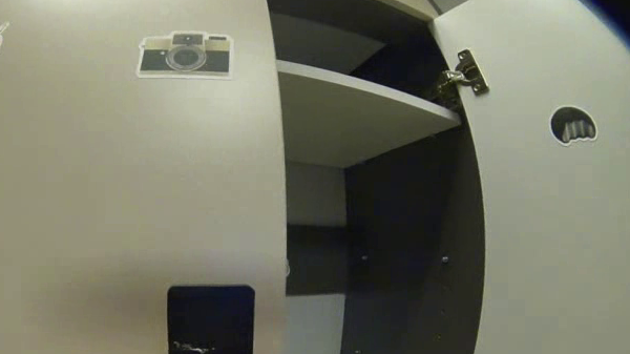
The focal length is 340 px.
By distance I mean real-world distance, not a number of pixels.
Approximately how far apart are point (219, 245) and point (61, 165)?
0.089 meters

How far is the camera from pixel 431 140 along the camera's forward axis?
40.0cm

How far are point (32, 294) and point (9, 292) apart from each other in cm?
1.2

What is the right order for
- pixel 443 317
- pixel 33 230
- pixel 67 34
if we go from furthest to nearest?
pixel 443 317 → pixel 67 34 → pixel 33 230

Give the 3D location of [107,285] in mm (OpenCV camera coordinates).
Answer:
(-90, 52, 119)

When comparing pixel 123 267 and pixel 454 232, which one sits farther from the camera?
pixel 454 232

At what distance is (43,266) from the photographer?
4.21 inches

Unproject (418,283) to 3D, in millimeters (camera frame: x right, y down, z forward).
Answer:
(136, 137, 390)

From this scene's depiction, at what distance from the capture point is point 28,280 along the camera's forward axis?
101 mm

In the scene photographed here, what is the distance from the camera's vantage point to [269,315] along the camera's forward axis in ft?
0.484

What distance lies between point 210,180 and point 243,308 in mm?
76

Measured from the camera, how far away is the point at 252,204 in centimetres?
16.3

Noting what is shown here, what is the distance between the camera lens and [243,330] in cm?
10.4

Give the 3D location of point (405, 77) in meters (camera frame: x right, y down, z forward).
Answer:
(0.129, -0.155, 0.425)

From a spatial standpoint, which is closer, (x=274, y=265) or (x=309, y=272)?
(x=274, y=265)

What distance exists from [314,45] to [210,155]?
377 mm

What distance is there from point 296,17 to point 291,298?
1.494ft

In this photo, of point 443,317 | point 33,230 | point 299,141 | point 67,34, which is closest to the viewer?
point 33,230

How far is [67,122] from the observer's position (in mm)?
132

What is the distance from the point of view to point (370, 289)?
474 millimetres

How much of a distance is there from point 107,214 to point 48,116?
6.9 cm

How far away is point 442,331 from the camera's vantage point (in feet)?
1.091

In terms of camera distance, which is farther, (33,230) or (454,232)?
(454,232)
